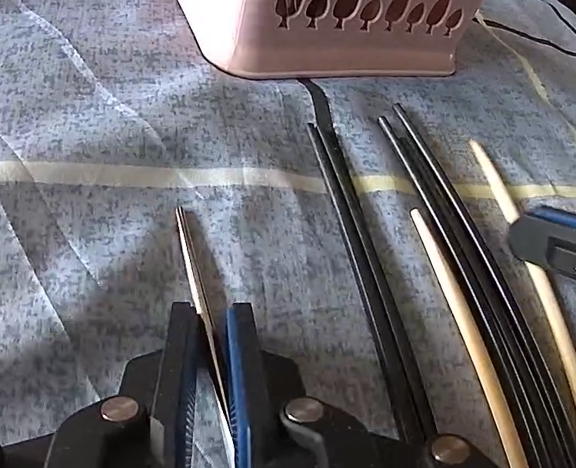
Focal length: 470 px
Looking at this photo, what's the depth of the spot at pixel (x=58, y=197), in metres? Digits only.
0.132
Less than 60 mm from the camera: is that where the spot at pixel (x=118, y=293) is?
no
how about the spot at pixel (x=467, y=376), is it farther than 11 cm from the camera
yes
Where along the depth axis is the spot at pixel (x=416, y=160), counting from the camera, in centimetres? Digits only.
18.9
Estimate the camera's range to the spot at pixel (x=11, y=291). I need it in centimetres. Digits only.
11.3
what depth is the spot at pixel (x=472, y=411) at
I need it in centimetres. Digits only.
13.6
